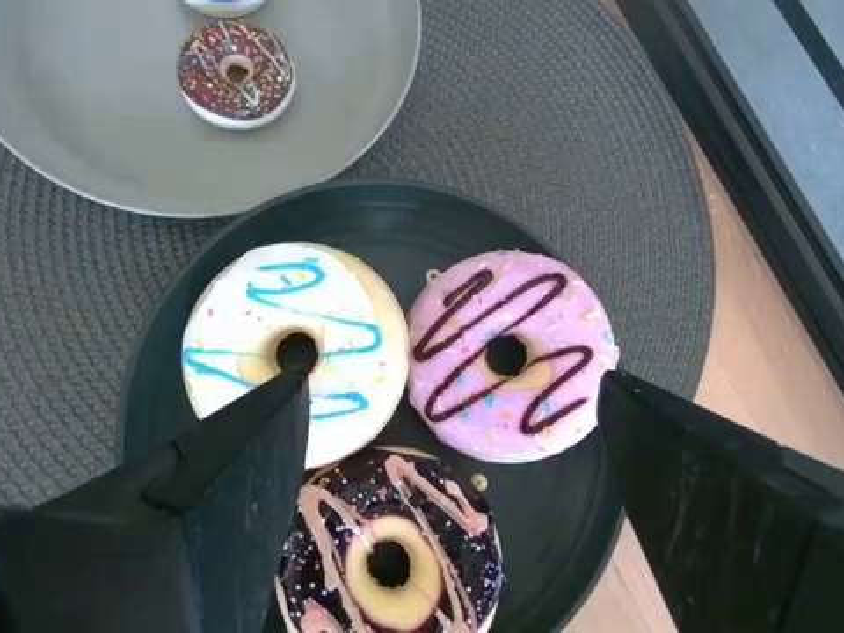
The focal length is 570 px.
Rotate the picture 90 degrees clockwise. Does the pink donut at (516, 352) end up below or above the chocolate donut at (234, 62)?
below
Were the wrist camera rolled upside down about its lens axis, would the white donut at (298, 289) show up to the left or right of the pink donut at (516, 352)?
right
